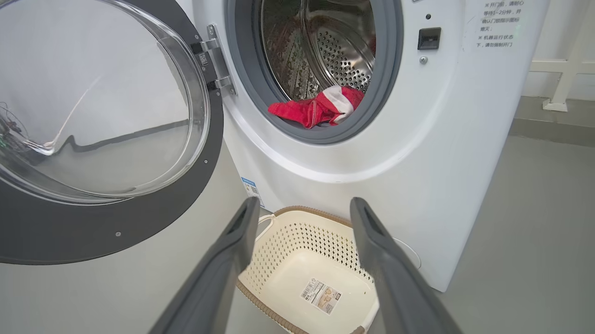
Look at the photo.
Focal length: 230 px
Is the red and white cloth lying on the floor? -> No, it is in the machine's round opening.
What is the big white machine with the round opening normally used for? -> It is used for washing clothes.
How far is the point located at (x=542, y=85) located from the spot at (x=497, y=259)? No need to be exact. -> 87 centimeters
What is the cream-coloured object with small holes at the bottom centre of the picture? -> It is a plastic basket.
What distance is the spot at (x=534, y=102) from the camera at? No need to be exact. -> 88 centimeters
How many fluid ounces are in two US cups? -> 16 fluid ounces
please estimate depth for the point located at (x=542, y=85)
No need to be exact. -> 87 centimeters
